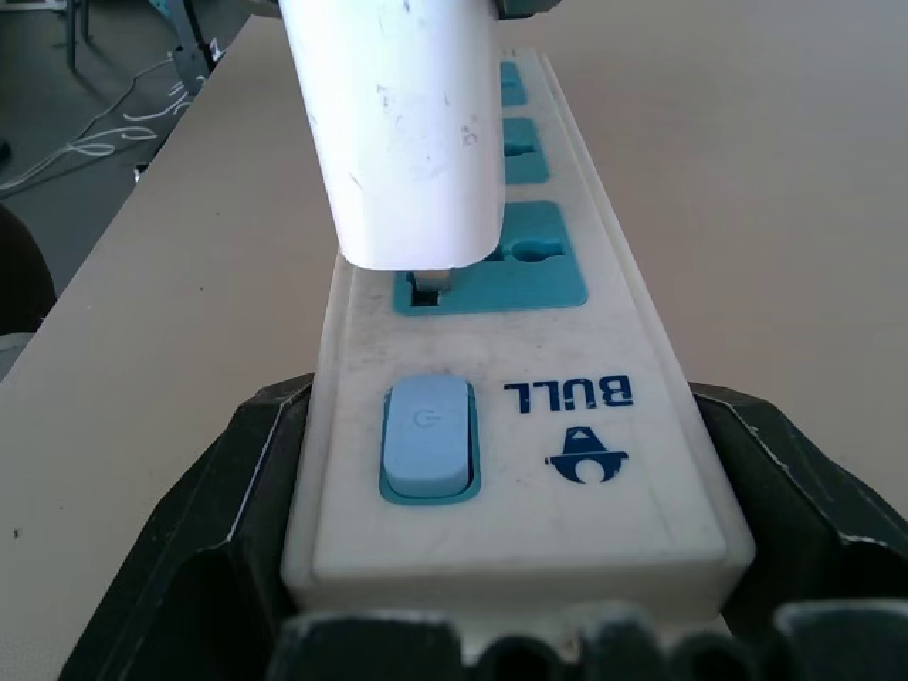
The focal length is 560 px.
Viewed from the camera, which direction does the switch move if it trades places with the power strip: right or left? Right.
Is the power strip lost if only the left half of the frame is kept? Yes.
